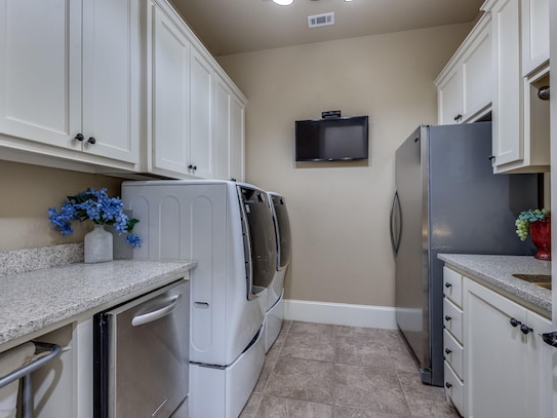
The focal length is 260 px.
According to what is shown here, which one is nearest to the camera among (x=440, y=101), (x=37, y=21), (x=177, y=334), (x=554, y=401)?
(x=554, y=401)

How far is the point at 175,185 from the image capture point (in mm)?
1503

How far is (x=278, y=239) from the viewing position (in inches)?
89.3

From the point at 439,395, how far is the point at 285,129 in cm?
265

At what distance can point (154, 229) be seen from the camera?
5.03 feet

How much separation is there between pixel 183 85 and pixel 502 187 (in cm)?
224

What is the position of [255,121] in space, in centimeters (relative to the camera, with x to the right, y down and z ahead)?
(-26, -101, 304)

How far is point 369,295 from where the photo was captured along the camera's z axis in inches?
108

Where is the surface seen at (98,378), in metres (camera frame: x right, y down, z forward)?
(-0.63, 0.59, 0.90)

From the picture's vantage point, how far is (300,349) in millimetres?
2259

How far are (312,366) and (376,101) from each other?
8.47ft

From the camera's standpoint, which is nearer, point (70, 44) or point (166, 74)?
point (70, 44)

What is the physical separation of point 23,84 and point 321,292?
2727 mm

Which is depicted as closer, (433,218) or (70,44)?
(70,44)

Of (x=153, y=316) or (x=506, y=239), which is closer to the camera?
(x=153, y=316)

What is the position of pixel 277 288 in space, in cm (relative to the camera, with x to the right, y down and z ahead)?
(-1, 72, 238)

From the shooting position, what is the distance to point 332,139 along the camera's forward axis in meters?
2.77

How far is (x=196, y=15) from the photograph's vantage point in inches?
95.3

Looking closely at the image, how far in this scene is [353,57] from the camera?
2.80m

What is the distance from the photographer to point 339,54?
283 cm

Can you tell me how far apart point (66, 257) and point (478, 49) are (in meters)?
2.94

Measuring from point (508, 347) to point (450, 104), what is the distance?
2.00 m

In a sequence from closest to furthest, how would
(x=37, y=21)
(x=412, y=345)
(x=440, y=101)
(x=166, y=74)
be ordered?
1. (x=37, y=21)
2. (x=166, y=74)
3. (x=412, y=345)
4. (x=440, y=101)
